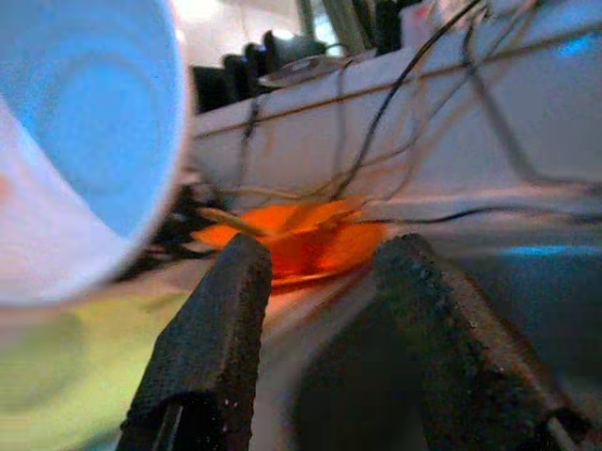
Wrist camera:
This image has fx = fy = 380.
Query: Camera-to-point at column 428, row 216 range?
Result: approx. 50.7cm
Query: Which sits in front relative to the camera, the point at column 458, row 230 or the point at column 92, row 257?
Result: the point at column 92, row 257
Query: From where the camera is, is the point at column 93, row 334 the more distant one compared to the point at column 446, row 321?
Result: yes
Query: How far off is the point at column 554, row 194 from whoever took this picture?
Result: approx. 41.9cm
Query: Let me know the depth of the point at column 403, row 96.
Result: approx. 48.2cm
